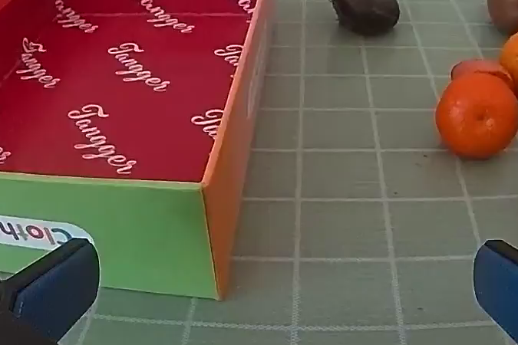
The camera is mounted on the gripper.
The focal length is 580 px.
Find the true width of the orange fruit at column 478, row 107.
Side to side, the width of the orange fruit at column 478, row 107 is about 1.5 inches.
How far does the camera sit from the colourful shallow box?
Along the camera's viewing axis, the colourful shallow box is 12.0 inches out.
Find the depth of the orange fruit at column 478, row 107.
The distance from the camera to the orange fruit at column 478, row 107 comes out to 9.6 inches.
